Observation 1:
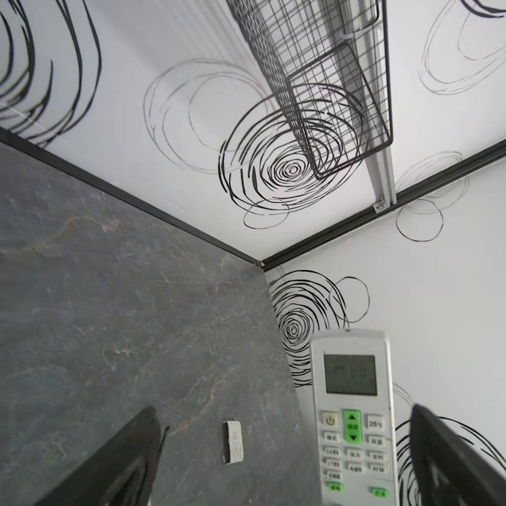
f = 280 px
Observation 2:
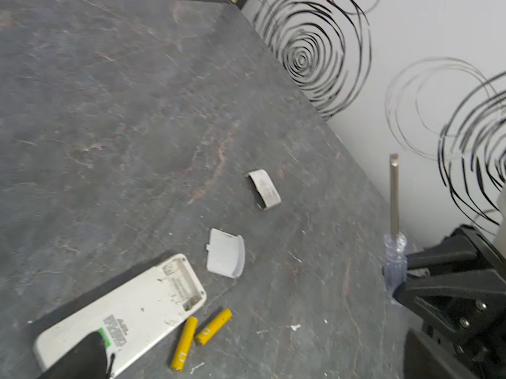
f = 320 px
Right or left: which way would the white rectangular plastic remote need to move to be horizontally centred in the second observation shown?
right
